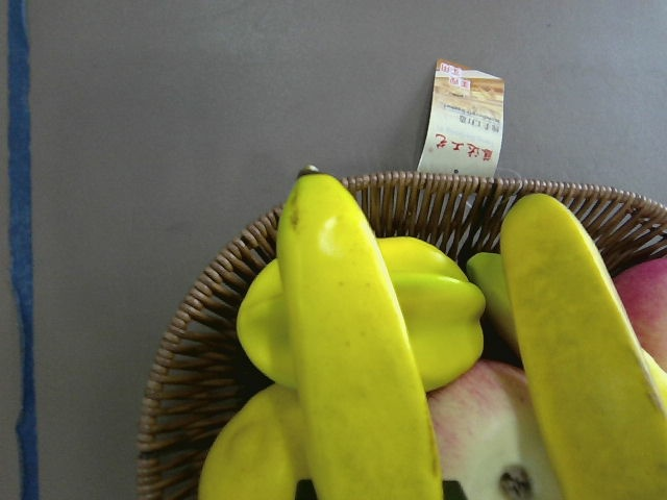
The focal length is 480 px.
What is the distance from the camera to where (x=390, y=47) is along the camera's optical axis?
27.0 centimetres

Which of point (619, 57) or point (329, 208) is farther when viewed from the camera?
point (619, 57)

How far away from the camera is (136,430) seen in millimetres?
223

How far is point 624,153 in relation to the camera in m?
0.292

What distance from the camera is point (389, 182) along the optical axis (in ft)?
0.696

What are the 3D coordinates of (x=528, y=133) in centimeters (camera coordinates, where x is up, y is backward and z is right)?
(6.7, -28.0, 11.3)

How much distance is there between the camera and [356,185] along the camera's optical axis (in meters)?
0.210

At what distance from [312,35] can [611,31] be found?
0.625 ft

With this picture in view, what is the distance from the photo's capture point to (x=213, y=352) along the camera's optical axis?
206 mm

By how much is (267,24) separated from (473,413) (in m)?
0.217

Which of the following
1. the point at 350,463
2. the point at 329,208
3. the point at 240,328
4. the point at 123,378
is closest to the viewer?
the point at 350,463

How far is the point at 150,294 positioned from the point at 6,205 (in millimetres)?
78

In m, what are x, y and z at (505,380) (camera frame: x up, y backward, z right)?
(-0.052, -0.191, 0.068)

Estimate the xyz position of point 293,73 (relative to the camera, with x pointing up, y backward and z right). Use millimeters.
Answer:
(94, -258, -22)

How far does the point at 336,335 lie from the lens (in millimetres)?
125

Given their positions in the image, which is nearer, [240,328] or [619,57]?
[240,328]

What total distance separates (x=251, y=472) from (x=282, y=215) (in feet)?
0.298

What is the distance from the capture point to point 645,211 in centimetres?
23.9

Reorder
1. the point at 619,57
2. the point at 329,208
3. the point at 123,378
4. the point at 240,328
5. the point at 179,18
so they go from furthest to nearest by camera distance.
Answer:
1. the point at 619,57
2. the point at 179,18
3. the point at 123,378
4. the point at 240,328
5. the point at 329,208

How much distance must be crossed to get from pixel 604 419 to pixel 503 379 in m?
0.045

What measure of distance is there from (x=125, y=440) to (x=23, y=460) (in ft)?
0.143

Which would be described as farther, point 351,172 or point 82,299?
point 351,172

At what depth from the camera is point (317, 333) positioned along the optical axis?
127mm
